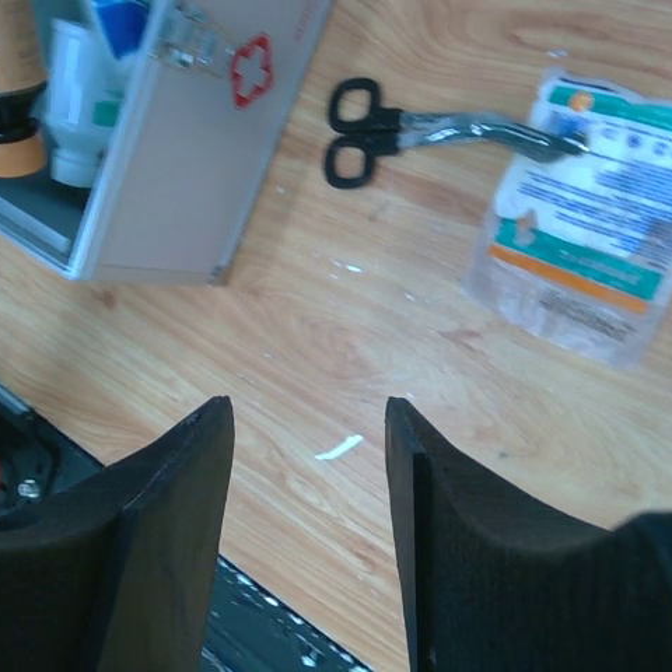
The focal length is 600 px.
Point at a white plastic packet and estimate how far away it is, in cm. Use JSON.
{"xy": [595, 220], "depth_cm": 28.5}
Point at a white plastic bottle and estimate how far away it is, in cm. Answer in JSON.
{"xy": [83, 83], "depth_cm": 37.4}
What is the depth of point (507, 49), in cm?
30.8
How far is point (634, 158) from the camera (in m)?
0.270
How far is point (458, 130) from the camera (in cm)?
31.4
